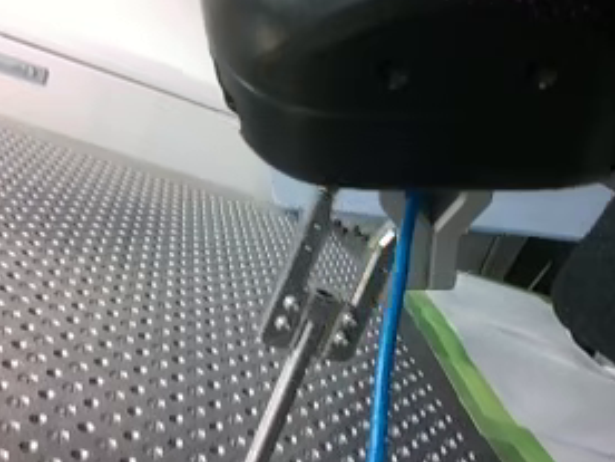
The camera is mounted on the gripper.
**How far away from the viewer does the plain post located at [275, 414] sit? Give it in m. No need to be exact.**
Approx. 0.22 metres

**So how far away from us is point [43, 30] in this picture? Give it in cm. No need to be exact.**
Approx. 123 centimetres

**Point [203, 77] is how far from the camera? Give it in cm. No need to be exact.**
Approx. 135 centimetres

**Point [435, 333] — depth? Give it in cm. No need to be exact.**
Approx. 60 centimetres

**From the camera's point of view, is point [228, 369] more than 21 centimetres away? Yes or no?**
Yes

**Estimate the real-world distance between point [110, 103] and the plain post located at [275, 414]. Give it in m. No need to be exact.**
Approx. 1.12 metres

